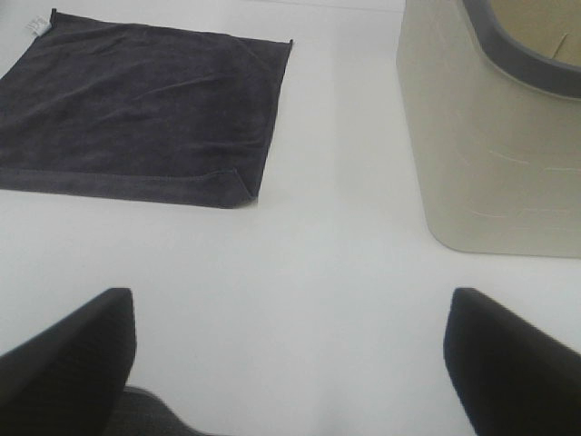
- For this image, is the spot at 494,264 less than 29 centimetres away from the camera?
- No
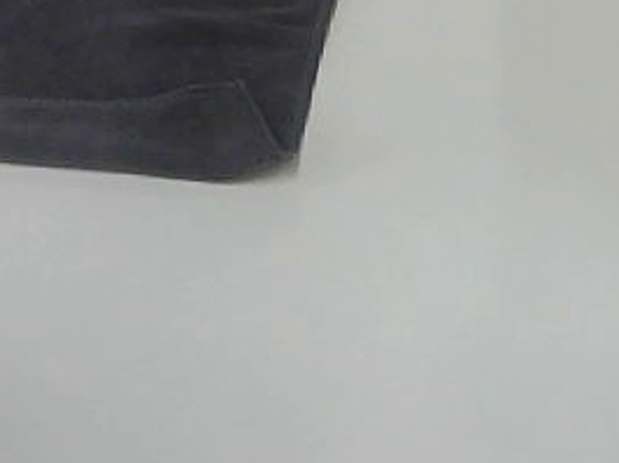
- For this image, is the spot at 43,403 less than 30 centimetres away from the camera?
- No
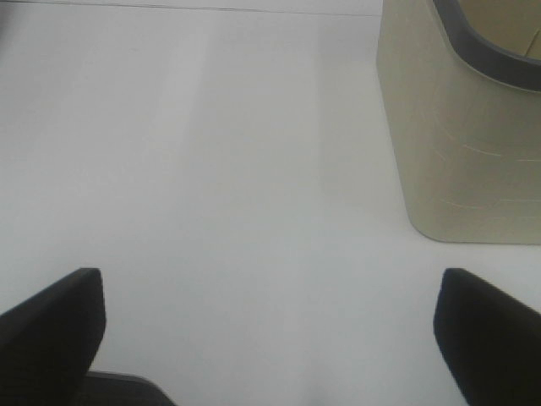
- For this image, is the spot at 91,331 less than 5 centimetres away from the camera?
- No
